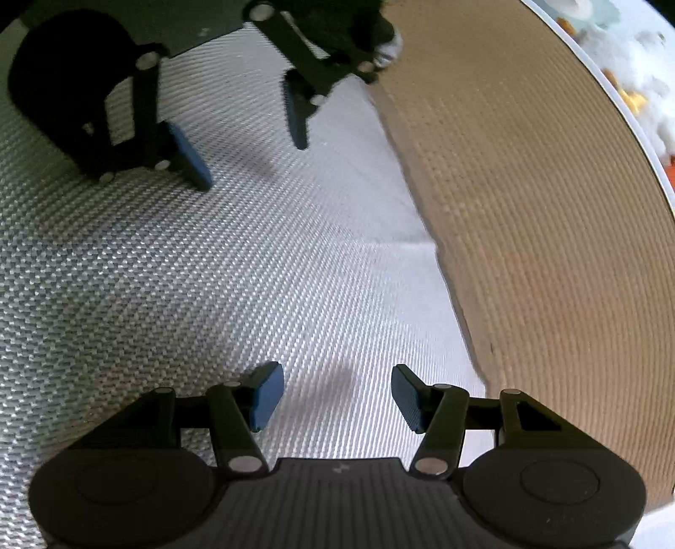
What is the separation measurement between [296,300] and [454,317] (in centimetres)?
22.2

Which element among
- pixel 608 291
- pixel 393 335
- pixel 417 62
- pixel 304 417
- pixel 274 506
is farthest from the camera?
pixel 417 62

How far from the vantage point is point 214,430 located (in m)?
0.07

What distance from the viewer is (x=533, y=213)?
0.35 metres

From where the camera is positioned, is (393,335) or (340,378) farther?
(393,335)

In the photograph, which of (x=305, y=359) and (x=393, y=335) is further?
(x=393, y=335)

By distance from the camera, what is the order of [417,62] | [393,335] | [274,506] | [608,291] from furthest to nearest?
[417,62], [608,291], [393,335], [274,506]

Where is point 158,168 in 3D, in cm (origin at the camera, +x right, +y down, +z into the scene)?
(-8.3, -5.8, 11.6)

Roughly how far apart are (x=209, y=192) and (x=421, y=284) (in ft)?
0.69

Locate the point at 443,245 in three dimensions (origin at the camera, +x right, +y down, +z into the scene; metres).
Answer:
(0.124, -0.063, 0.370)

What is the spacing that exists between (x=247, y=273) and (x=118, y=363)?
7.4cm

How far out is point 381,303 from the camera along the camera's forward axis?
0.741ft

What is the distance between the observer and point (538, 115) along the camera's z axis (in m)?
0.33

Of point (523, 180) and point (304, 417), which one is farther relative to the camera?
point (523, 180)

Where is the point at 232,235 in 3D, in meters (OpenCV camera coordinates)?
(-0.054, -0.030, 0.146)

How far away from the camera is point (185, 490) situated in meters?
0.04

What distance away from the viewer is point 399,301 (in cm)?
24.7

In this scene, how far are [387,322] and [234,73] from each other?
0.22 metres

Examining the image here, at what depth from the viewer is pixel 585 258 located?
0.32 metres

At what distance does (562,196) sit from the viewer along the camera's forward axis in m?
0.33

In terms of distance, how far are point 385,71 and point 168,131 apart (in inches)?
18.23

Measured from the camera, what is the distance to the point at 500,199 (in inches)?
14.37

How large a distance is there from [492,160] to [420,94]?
0.16 meters
